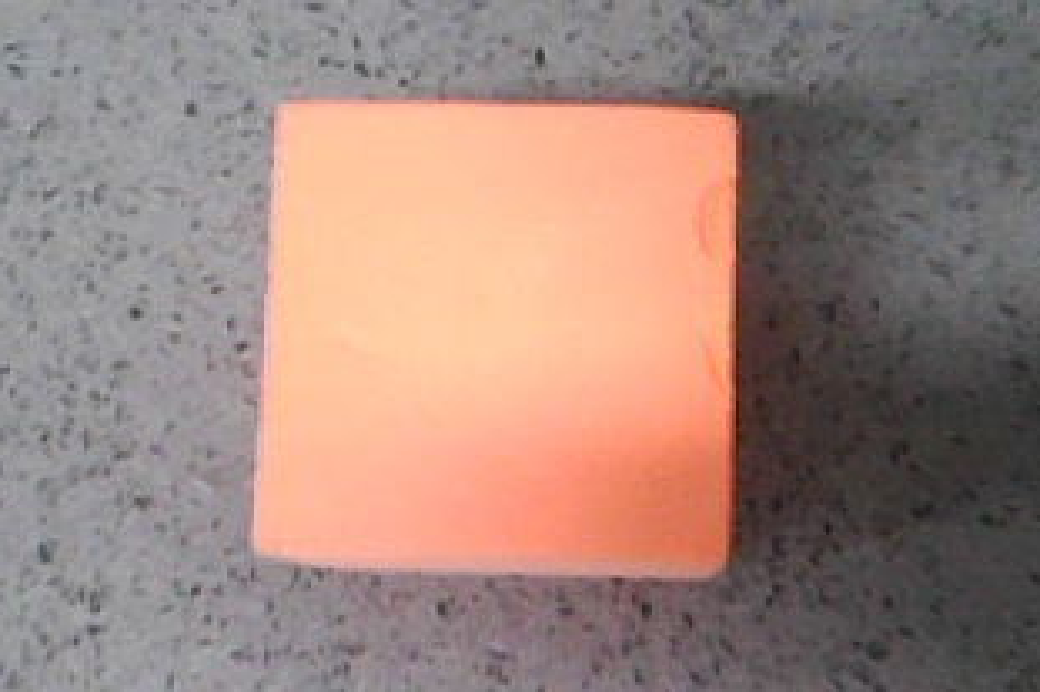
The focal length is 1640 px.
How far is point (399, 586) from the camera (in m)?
0.27
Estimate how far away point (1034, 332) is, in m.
0.27
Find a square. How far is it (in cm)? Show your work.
Location: (499, 339)
Endpoints: (491, 574), (506, 103)
Size in the image = √((506 - 491)² + (574 - 103)²) = 471 px
Physical size ≈ 6.1 cm
Distance from the camera = focal length × physical size / size in the image = 1640 × 6.1 / 471 = 21.2 cm
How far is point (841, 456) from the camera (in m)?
0.27
